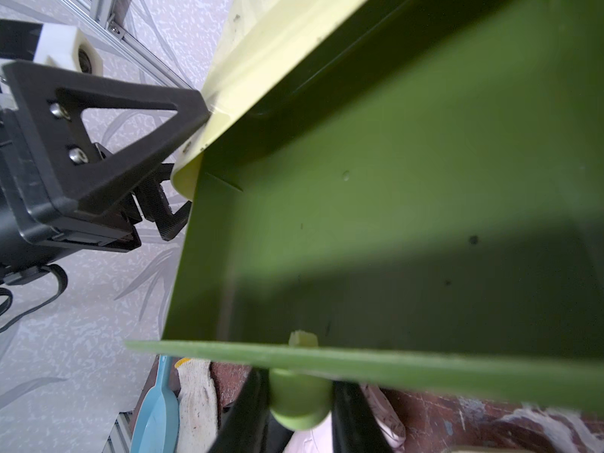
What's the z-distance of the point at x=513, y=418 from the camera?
Roughly 172 millimetres.
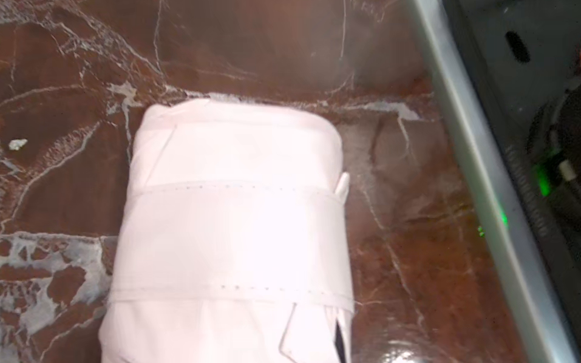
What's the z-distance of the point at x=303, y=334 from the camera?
Roughly 101 millimetres.
